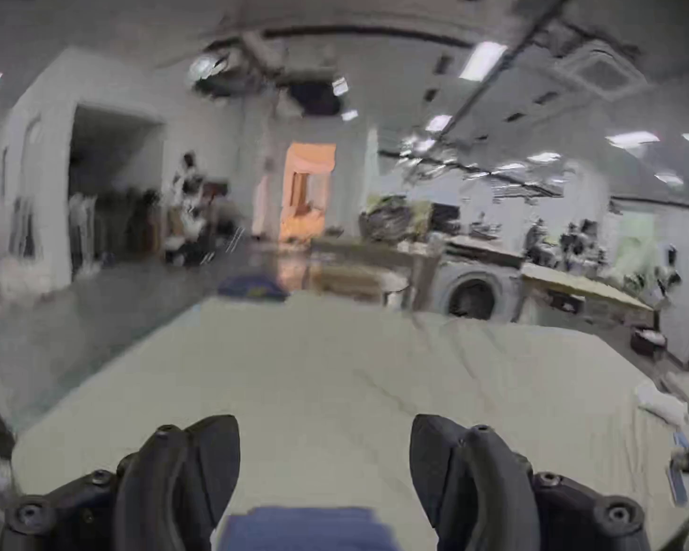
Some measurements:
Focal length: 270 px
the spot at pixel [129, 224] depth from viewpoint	139.3in.
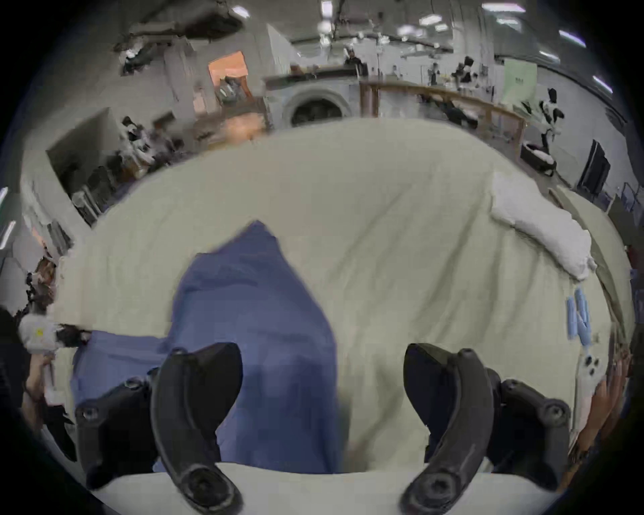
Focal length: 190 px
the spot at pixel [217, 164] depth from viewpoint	20.6in.
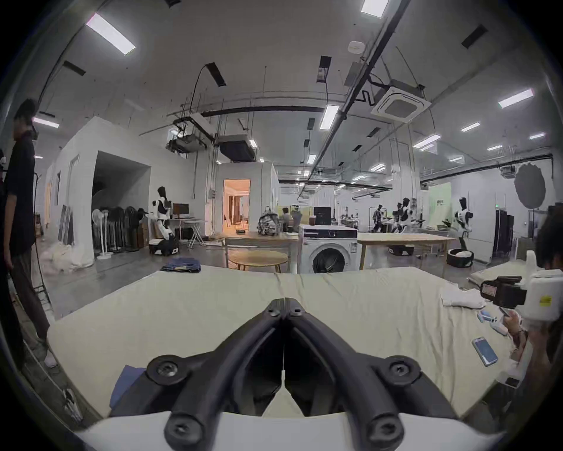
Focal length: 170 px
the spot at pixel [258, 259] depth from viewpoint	77.4in.
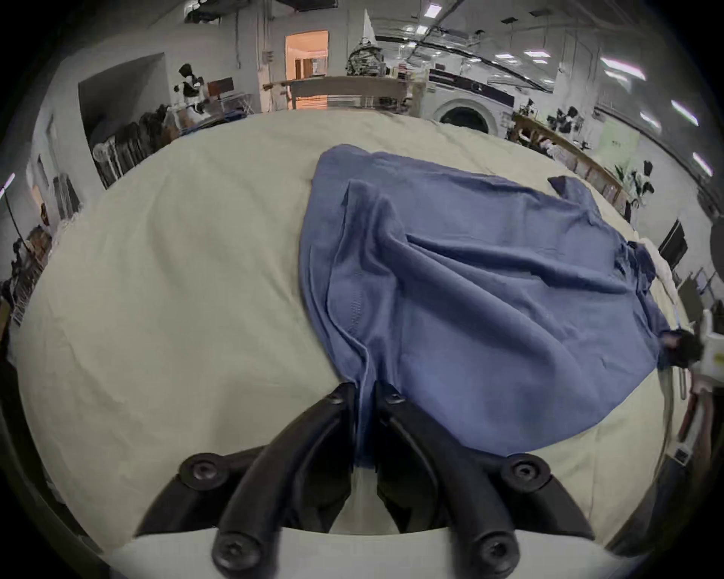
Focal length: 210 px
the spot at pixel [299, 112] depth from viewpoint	21.8in.
